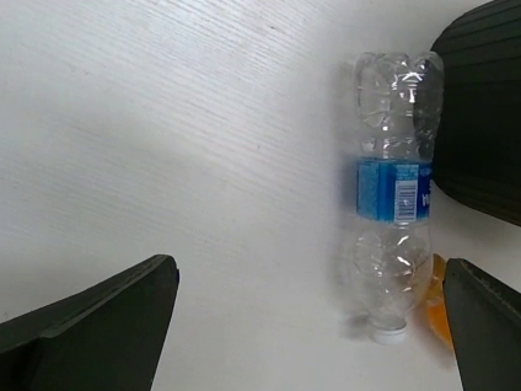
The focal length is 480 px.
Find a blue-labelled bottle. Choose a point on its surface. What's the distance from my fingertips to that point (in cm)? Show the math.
Where the fingertips would meet: pixel (307, 268), depth ≈ 14.9 cm
Blue-labelled bottle: pixel (398, 85), depth ≈ 33.7 cm
Ahead = object depth - fingertip depth = 33.7 - 14.9 = 18.8 cm
Right of the fingertips ≈ 5.7 cm
Down from the fingertips ≈ -10.6 cm
Distance = √(ahead² + right² + down²) = √(18.8² + 5.7² + (-10.6)²) = 22.3 cm
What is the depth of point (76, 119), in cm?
30.4
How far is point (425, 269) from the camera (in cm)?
37.0
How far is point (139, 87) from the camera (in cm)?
31.5
